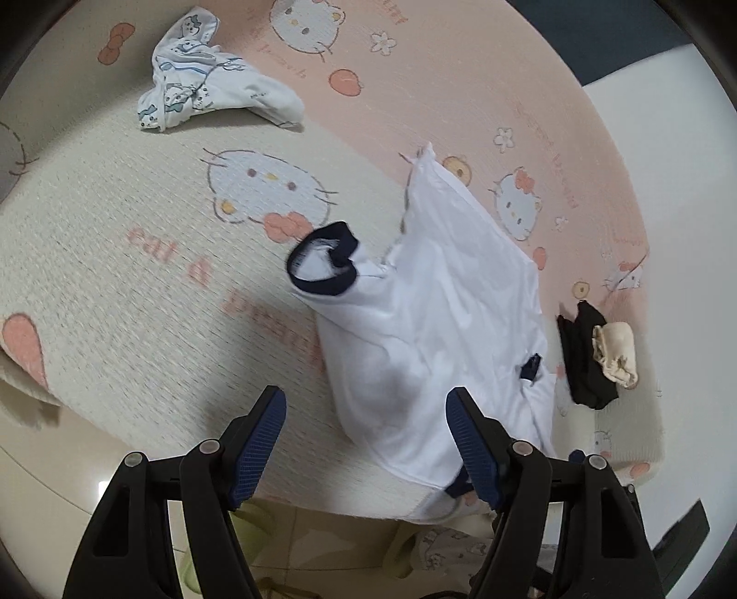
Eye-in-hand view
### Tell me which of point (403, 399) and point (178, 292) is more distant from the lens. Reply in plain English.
Looking at point (403, 399) and point (178, 292), the one further back is point (403, 399).

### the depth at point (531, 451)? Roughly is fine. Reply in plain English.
The distance between the camera and point (531, 451) comes out to 7 cm.

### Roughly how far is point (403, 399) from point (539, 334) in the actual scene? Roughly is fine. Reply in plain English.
The distance separating point (403, 399) and point (539, 334) is roughly 35 cm.

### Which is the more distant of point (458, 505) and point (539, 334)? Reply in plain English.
Of the pair point (458, 505) and point (539, 334), the one farther out is point (539, 334).

